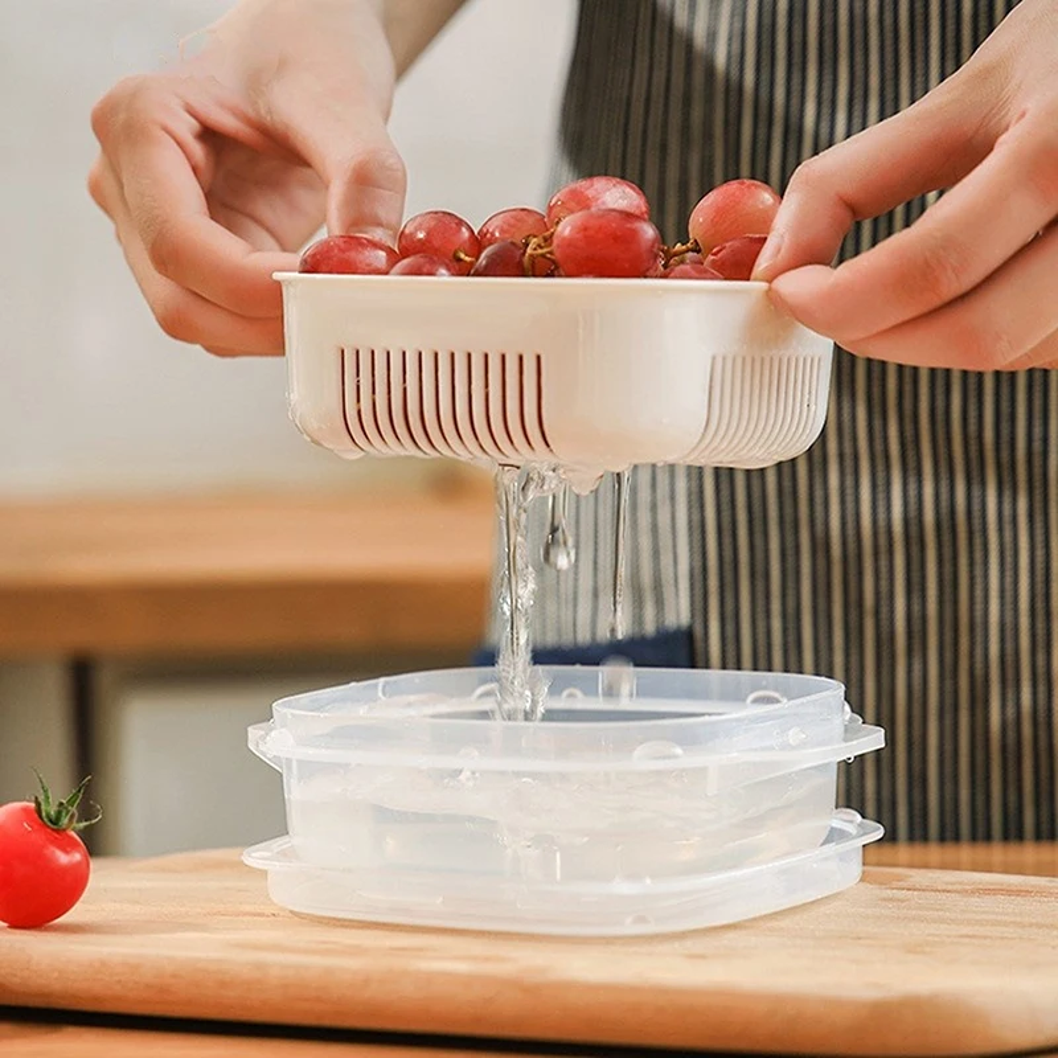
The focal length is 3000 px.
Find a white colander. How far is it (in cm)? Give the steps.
Pixel: (552, 369)
Opposite edges: (290, 357), (825, 385)
Size in the image = √((825 − 290)² + (385 − 357)²) = 536 px
Physical size ≈ 12.9 cm
Distance from the camera = focal length × physical size ÷ size in the image = 3000 × 12.9 ÷ 536 = 72.2 cm
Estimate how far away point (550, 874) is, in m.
0.739
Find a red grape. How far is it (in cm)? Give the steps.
Pixel: (606, 244)
Opposite edges: (553, 242), (660, 246)
Size in the image = √((660 − 553)² + (246 − 242)²) = 107 px
Physical size ≈ 2.6 cm
Distance from the camera = focal length × physical size ÷ size in the image = 3000 × 2.6 ÷ 107 = 72.9 cm
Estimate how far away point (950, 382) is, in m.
0.985
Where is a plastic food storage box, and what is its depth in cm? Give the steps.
Pixel: (564, 799)
Opposite edges: (288, 804), (876, 825)
Size in the image = √((876 − 288)² + (825 − 804)²) = 588 px
Physical size ≈ 14.7 cm
Distance from the camera = focal length × physical size ÷ size in the image = 3000 × 14.7 ÷ 588 = 75.0 cm
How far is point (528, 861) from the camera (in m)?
0.741
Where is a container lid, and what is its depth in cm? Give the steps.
Pixel: (571, 898)
Opposite edges: (275, 898), (857, 877)
Size in the image = √((857 − 275)² + (898 − 877)²) = 582 px
Physical size ≈ 14.4 cm
Distance from the camera = focal length × physical size ÷ size in the image = 3000 × 14.4 ÷ 582 = 74.2 cm
